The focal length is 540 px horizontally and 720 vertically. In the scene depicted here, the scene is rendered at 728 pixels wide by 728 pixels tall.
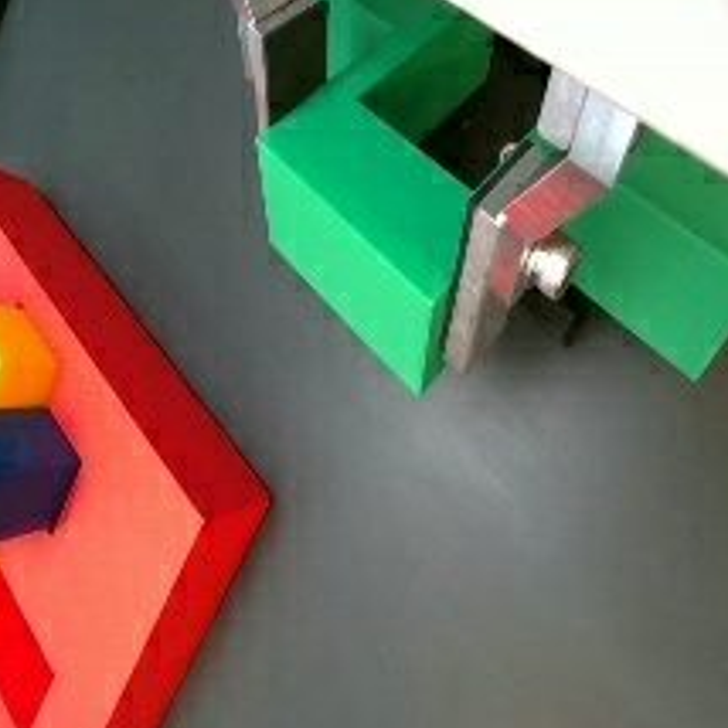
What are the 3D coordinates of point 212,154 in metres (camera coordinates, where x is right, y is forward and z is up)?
(-0.080, 0.276, 0.083)

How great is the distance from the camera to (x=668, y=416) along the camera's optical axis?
0.637ft

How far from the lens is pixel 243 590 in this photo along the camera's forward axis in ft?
0.858

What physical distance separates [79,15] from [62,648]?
278 mm

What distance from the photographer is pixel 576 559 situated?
0.671ft

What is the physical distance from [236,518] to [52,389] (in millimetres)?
101

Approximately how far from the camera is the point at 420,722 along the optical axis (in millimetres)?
226

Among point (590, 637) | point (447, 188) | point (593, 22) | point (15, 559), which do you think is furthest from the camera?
point (15, 559)

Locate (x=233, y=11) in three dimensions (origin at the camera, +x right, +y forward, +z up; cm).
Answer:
(-6.9, 27.4, 13.9)

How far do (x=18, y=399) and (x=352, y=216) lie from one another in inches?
7.11

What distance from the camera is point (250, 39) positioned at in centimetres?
14.5

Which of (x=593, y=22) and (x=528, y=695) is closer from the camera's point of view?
(x=593, y=22)

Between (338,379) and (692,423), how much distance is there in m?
0.138

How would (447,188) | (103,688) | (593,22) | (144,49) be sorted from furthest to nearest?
(144,49), (103,688), (447,188), (593,22)

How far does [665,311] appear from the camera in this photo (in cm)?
15.6

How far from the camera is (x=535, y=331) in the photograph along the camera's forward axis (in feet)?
0.697

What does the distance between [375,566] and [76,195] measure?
0.246 m

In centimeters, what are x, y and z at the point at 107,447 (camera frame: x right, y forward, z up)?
(-11.2, 22.8, -2.7)

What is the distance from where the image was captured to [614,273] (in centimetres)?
16.2

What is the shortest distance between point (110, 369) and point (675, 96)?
0.234 m

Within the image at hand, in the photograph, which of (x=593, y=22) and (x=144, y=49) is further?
(x=144, y=49)

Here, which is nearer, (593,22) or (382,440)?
(593,22)

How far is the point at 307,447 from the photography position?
250 mm
